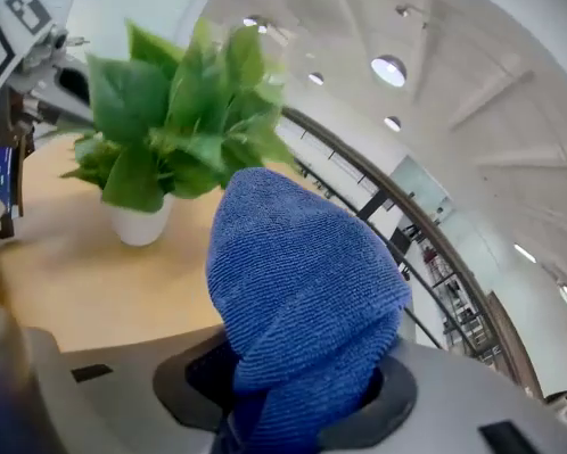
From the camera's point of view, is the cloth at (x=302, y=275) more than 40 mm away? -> Yes.
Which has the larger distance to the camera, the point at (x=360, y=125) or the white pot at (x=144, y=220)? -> The point at (x=360, y=125).
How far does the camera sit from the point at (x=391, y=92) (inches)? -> 132.9 in.
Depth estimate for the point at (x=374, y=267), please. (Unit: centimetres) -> 7.2 cm.
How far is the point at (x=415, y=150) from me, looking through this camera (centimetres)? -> 384.0 cm.
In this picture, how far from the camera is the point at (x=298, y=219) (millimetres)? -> 91 mm.
